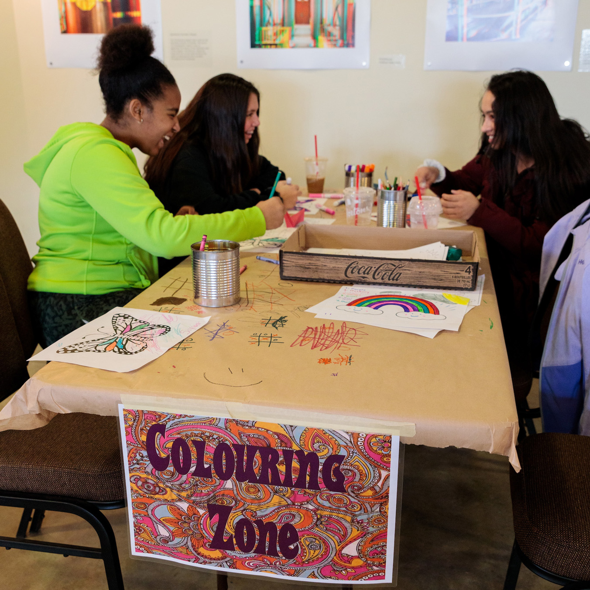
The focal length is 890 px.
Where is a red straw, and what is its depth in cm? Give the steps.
Location: (357, 196)
Endpoints: (355, 224), (357, 164)
Apparent size = √((357 - 355)² + (224 - 164)²) = 60 px
Real size ≈ 17.5 cm
Depth = focal length · real size / apparent size = 890 · 17.5 / 60 = 259.6 cm
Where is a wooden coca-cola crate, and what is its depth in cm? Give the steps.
Location: (378, 265)
Endpoints: (279, 253), (477, 262)
Apparent size = √((477 - 279)² + (262 - 253)²) = 198 px
Real size ≈ 43.8 cm
Depth = focal length · real size / apparent size = 890 · 43.8 / 198 = 196.9 cm
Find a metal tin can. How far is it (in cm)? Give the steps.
Location: (216, 273)
Endpoints: (215, 307), (216, 239)
Apparent size = √((216 - 215)² + (307 - 239)²) = 68 px
Real size ≈ 13.7 cm
Depth = focal length · real size / apparent size = 890 · 13.7 / 68 = 179.3 cm
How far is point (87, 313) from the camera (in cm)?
209.7
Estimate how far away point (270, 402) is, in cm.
149.3
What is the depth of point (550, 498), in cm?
165.4
